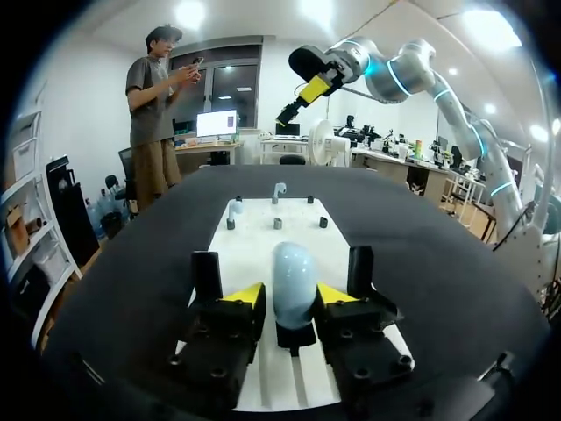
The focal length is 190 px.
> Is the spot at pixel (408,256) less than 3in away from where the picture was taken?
Nope
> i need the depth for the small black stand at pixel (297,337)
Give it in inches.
About 3.2in
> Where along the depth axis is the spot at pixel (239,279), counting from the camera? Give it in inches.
About 5.9in
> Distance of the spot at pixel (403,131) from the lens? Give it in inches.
About 95.1in
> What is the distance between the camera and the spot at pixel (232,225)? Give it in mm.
About 224mm
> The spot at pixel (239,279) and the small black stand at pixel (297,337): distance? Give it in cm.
About 8.4cm
